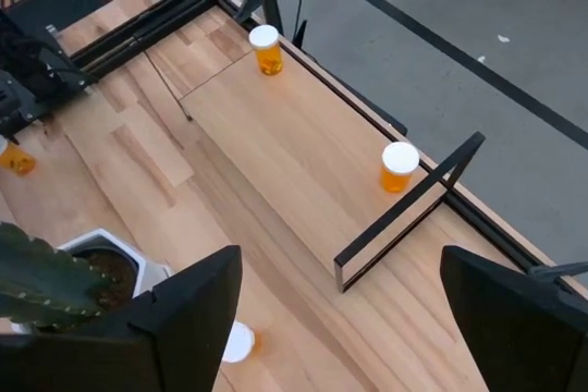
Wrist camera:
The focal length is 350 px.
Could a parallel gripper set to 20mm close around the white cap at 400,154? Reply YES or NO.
NO.
